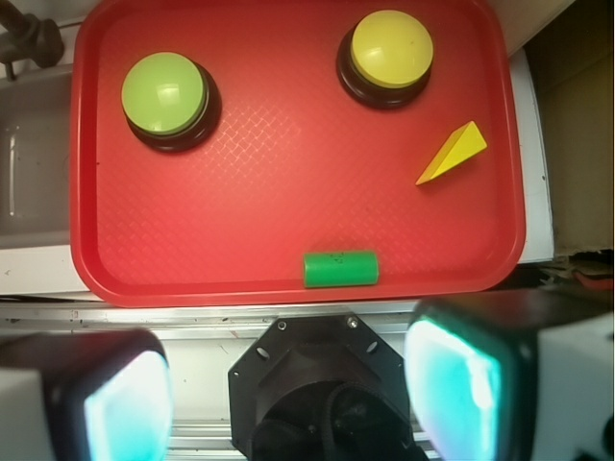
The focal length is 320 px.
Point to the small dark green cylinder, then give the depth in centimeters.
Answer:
column 340, row 268, 26.3cm
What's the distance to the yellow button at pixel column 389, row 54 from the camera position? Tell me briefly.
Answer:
The yellow button at pixel column 389, row 54 sits about 26.4cm away.
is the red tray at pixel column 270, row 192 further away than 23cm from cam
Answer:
yes
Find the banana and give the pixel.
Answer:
This image doesn't seem to have a banana in it.
